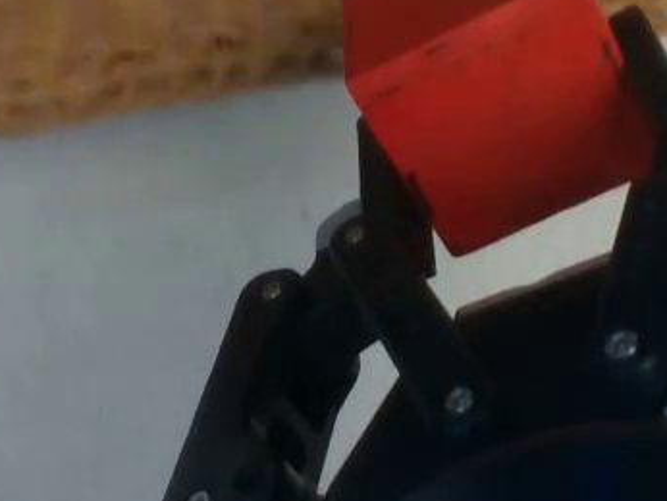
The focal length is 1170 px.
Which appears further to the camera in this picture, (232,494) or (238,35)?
(238,35)

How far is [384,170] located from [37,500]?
303mm

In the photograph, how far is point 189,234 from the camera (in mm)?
417

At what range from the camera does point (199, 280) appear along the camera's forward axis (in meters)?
0.425

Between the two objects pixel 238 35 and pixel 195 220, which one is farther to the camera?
pixel 195 220

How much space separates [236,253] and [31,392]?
0.311ft

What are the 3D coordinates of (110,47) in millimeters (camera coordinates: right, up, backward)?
(-62, 57, -334)

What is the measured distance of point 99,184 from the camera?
0.406 meters

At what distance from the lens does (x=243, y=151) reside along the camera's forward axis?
1.326ft

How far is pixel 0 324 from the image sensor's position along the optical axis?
0.427 m

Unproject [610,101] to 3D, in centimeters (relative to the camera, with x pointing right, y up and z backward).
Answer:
(4.8, 2.6, -20.1)

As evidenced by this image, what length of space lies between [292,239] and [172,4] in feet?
0.352

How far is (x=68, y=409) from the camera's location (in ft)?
1.461

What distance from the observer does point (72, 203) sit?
0.408m

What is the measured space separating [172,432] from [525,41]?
0.295m

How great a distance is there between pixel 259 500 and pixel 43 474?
12.74 inches

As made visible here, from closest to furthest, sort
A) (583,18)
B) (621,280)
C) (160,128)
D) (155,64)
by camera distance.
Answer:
(621,280) → (583,18) → (155,64) → (160,128)

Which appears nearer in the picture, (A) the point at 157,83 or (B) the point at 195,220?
(A) the point at 157,83

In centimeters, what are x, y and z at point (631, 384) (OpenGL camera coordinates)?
(3.4, -1.5, -13.3)

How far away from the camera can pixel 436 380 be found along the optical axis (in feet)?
0.478

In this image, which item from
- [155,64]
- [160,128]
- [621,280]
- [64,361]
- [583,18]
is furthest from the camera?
[64,361]

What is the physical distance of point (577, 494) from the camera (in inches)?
4.62
